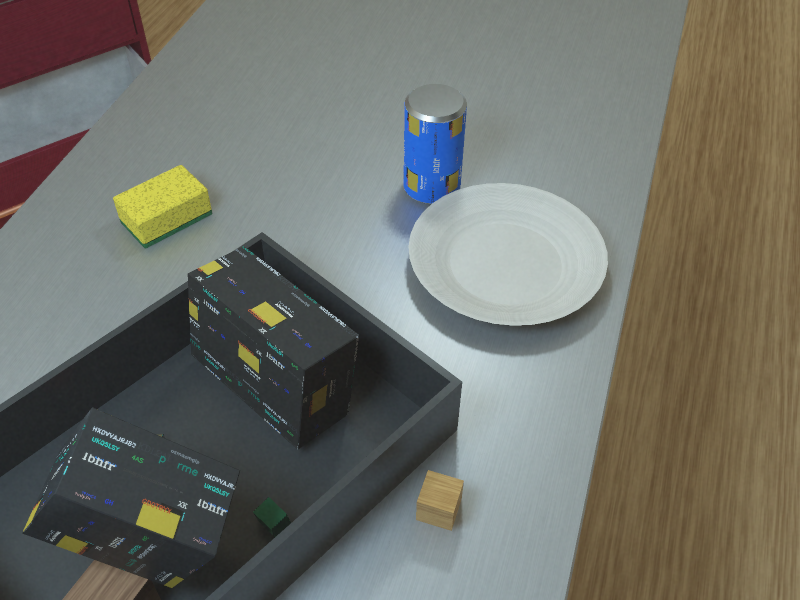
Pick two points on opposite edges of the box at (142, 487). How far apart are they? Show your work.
True span: about 10.2 cm
Opposite edges: (110, 564), (164, 438)
Span in the image = sqrt((164 - 110)^2 + (564 - 438)^2) = 137 px
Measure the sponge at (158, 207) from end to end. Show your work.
True span: about 9.5 cm
Opposite edges: (123, 225), (203, 185)
Span in the image = sqrt((203 - 123)^2 + (225 - 185)^2) = 89 px
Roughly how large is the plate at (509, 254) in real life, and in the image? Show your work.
True span: about 20.6 cm
Opposite edges: (409, 254), (606, 254)
Span in the image = 606 - 409 = 197 px
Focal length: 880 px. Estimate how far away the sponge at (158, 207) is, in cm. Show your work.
Depth = focal length * true span / span in the image = 880 * 9.5 / 89 = 93.9 cm
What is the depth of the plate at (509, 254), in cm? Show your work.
Depth = focal length * true span / span in the image = 880 * 20.6 / 197 = 92.0 cm
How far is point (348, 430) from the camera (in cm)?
79.4
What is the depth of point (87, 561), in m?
0.710
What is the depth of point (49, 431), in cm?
77.6
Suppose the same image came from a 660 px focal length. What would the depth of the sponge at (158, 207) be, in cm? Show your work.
Depth = focal length * true span / span in the image = 660 * 9.5 / 89 = 70.4 cm
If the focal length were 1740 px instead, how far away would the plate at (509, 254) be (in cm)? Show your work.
Depth = focal length * true span / span in the image = 1740 * 20.6 / 197 = 181.9 cm
